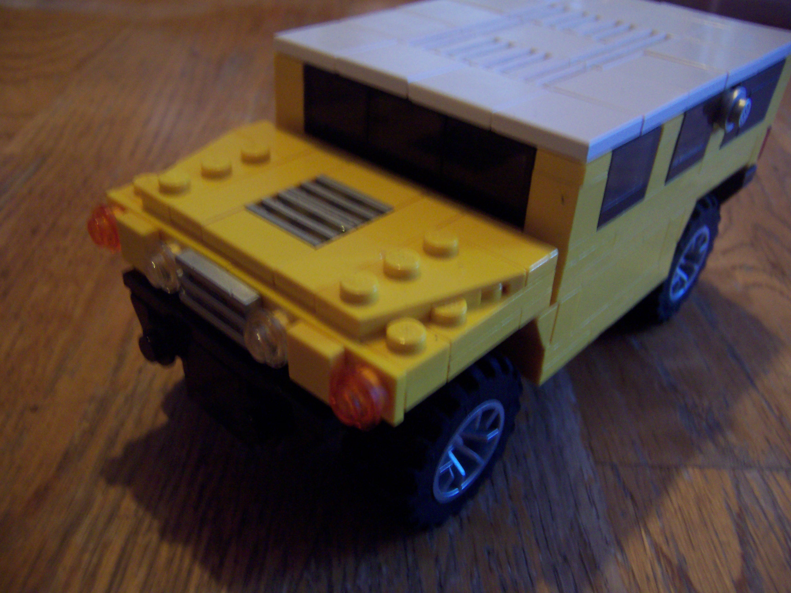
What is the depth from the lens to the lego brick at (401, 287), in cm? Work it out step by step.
Edge pixels: (303, 290), (529, 258)
True size across the line of sight: about 3.0 cm
Size in the image = sqrt((529 - 303)^2 + (290 - 258)^2) = 228 px
Focal length: about 750 px
Depth = focal length * true size / size in the image = 750 * 3.0 / 228 = 9.9 cm
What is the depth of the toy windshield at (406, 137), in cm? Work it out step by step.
Edge pixels: (304, 96), (530, 187)
True size across the line of sight: about 4.0 cm
Size in the image = sqrt((530 - 304)^2 + (187 - 96)^2) = 244 px
Depth = focal length * true size / size in the image = 750 * 4.0 / 244 = 12.3 cm
